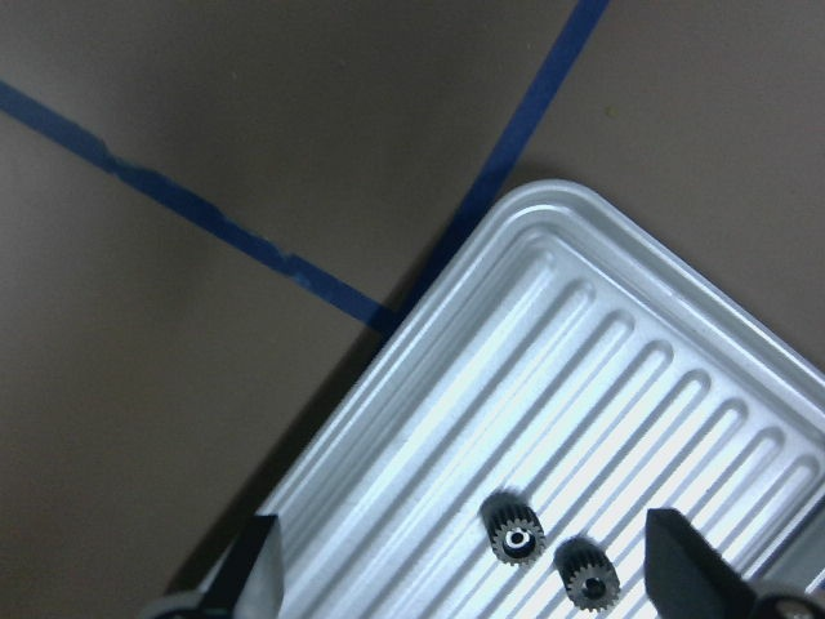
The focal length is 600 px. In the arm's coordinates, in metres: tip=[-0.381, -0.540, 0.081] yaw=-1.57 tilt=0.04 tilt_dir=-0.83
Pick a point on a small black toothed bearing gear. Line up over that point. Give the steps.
Small black toothed bearing gear: at (585, 568)
Where the gripper would land: (439, 433)
Offset right in the image ≈ 0.058 m
Offset up in the image ≈ -0.055 m
Image right, in the arm's axes = (cos(yaw), sin(yaw)) = (cos(-1.57), sin(-1.57)) = (0.001, -1.000)
Image up, in the arm's axes = (-sin(yaw), cos(yaw)) = (1.000, 0.001)
Move = offset right × image right + offset up × image up = 0.058 × (0.001, -1.000) + (-0.055) × (1.000, 0.001) = (-0.055, -0.058) m
Target = tip + move = (-0.381, -0.540) + (-0.055, -0.058) = (-0.436, -0.598) m
Length of the move = √((-0.055)² + (-0.058)²) = 0.080 m
Already lined up (within 0.02 m)? 0.080 ≥ 0.02, so no
